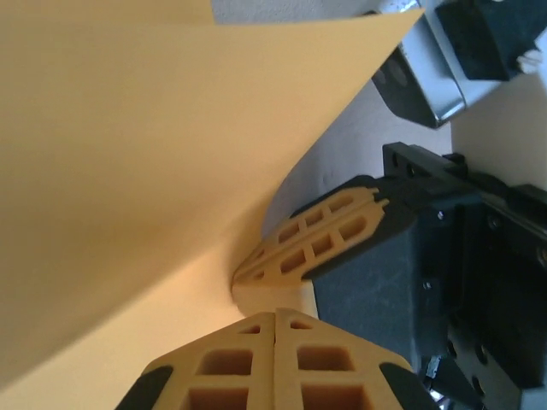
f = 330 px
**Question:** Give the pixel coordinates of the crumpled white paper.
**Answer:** Not visible

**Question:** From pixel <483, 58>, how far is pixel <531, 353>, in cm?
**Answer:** ~7.9cm

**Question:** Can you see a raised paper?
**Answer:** Yes

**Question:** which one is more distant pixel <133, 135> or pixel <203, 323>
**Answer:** Pixel <203, 323>

